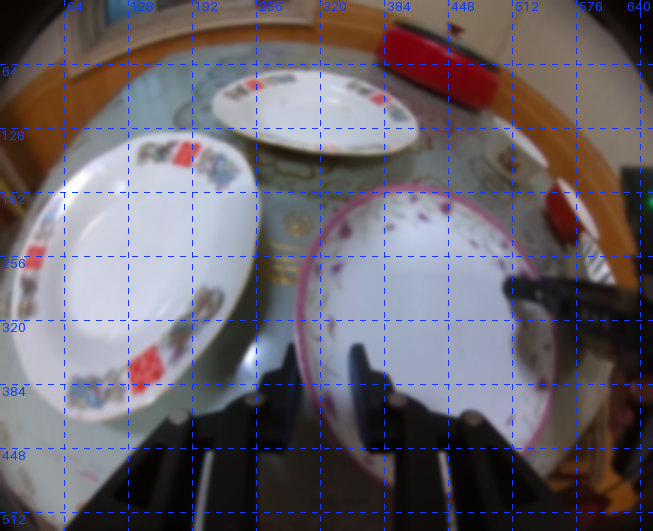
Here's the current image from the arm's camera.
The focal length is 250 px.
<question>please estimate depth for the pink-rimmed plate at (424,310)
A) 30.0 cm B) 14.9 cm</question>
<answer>B</answer>
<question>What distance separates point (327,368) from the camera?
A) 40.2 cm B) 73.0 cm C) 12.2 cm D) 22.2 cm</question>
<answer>C</answer>
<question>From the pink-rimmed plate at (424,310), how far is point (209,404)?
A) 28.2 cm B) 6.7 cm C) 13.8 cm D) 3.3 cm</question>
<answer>C</answer>
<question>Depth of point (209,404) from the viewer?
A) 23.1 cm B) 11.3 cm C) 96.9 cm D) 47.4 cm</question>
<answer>B</answer>
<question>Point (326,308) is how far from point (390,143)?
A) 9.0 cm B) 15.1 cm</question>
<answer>B</answer>
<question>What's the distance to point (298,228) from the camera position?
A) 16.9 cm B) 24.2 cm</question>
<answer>A</answer>
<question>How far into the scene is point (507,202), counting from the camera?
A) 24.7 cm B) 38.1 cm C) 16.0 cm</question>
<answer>A</answer>
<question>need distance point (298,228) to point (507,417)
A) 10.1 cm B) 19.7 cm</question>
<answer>B</answer>
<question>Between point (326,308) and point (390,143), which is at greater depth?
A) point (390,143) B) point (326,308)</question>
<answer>A</answer>
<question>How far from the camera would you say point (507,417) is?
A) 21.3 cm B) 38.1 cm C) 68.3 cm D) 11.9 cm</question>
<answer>D</answer>
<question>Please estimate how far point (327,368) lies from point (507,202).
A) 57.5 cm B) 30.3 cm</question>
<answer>B</answer>
